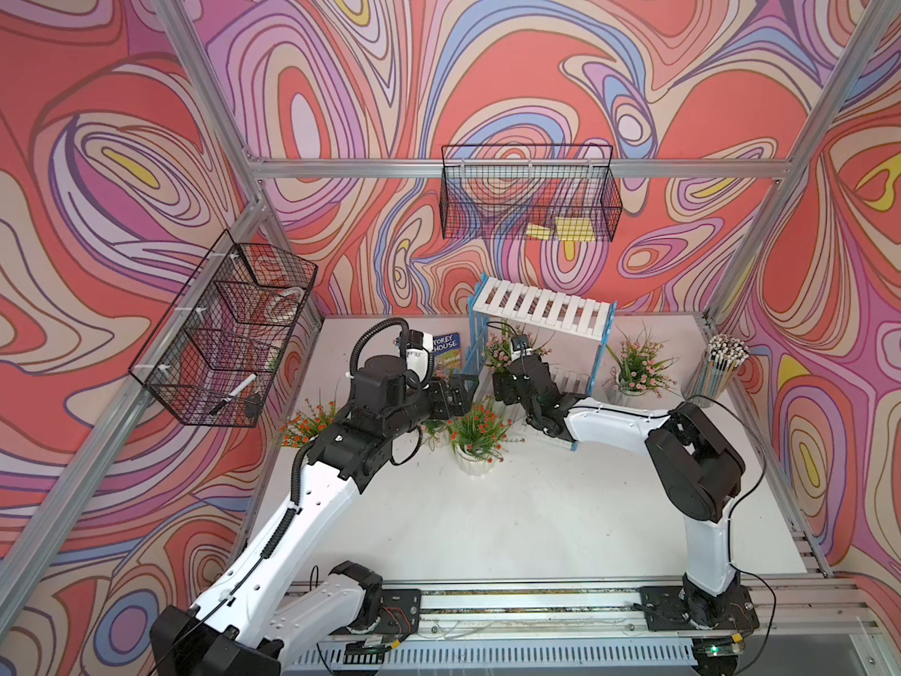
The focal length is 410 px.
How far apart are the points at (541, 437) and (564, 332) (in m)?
0.267
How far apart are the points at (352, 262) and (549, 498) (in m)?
0.792
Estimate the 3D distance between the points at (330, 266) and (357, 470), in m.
0.794
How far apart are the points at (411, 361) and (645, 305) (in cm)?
86.5
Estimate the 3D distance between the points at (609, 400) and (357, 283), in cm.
76.2
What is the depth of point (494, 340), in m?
0.905
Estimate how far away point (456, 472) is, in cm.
91.9
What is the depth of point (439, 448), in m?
0.950
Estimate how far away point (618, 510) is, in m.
0.872
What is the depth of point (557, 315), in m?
0.849
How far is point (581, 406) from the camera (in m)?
0.689
